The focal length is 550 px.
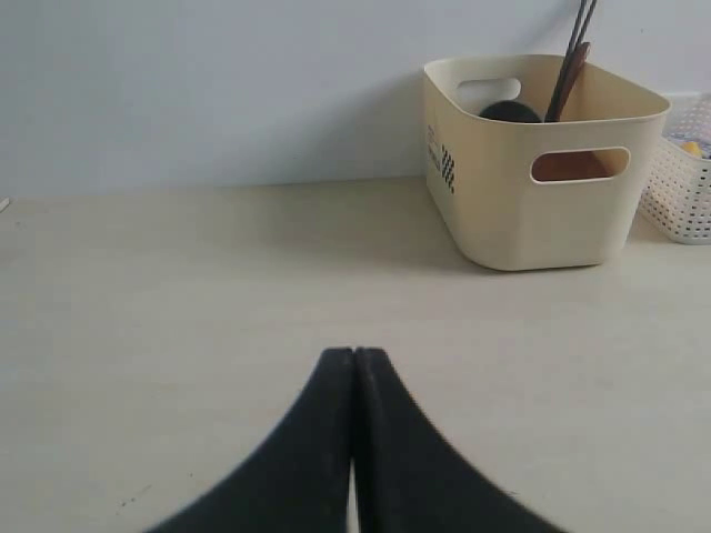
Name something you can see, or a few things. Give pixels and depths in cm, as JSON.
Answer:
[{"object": "cream bin", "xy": [534, 205], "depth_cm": 45.5}]

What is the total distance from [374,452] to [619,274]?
47.9cm

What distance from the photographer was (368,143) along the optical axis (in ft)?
2.213

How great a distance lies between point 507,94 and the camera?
0.662 m

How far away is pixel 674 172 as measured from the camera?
0.531 m

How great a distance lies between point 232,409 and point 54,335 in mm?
180

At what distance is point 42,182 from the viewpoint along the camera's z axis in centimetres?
67.2

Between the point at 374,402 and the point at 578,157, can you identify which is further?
the point at 578,157

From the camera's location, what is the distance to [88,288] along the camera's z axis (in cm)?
50.3

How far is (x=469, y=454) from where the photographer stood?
0.332 meters

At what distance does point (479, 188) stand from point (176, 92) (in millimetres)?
367

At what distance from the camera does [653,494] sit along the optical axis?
30.6 centimetres

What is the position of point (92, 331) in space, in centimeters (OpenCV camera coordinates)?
(-21.1, 7.3, 44.8)

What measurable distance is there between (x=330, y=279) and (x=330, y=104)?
0.794ft

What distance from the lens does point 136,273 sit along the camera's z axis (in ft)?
1.708

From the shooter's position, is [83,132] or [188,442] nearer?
[188,442]

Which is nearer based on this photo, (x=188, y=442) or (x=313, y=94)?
(x=188, y=442)

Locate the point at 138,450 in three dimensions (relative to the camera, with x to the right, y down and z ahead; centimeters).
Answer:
(-13.4, 13.0, 34.4)
